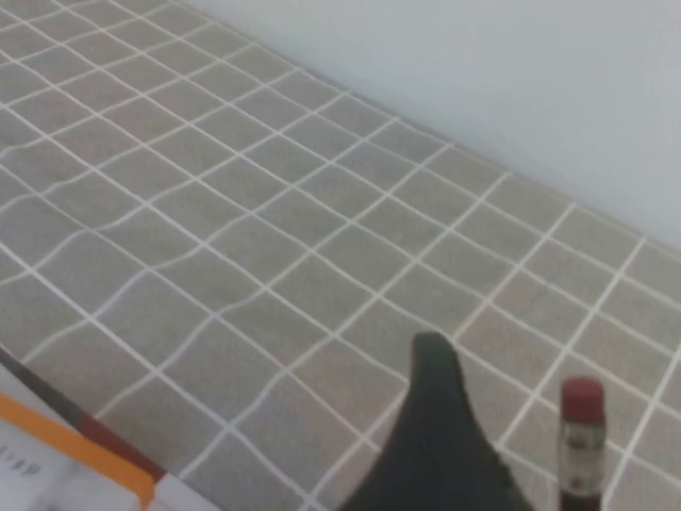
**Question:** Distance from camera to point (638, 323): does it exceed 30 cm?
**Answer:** yes

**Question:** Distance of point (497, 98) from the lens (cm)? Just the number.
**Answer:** 44.2

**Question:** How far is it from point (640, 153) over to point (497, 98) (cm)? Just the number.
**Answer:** 9.8

